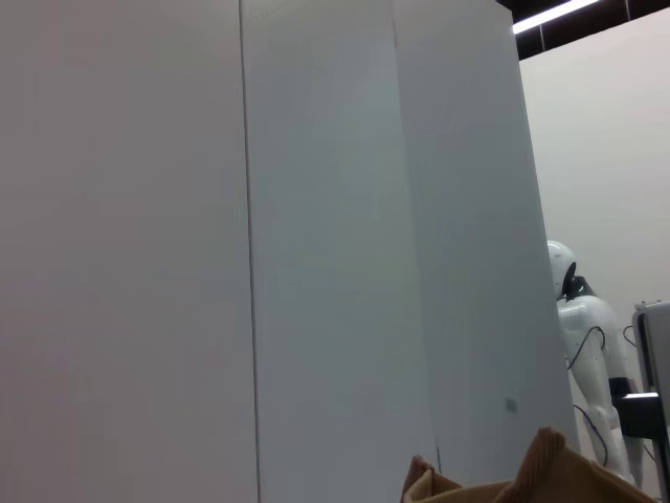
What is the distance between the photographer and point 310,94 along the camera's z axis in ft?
2.886

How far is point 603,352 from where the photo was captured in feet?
7.162

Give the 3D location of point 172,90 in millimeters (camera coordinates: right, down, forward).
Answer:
(-161, -169, 662)

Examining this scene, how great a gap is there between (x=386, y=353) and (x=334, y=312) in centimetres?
11.6

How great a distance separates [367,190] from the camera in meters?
0.931

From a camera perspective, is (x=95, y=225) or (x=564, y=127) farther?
(x=564, y=127)

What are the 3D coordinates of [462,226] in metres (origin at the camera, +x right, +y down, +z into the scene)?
(0.232, -0.048, 1.101)

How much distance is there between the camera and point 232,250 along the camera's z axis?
0.674m

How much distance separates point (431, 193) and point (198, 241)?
52.5 cm

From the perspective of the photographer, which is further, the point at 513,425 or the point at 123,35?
the point at 513,425

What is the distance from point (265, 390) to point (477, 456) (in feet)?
1.504

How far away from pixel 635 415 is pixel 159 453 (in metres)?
1.915

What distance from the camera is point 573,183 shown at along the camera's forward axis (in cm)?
343.2

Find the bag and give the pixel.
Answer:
(530, 479)

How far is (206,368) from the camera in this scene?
0.612 metres

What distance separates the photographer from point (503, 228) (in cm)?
119.7

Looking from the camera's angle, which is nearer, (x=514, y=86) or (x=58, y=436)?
(x=58, y=436)

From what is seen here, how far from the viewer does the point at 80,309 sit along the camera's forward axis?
0.530 m
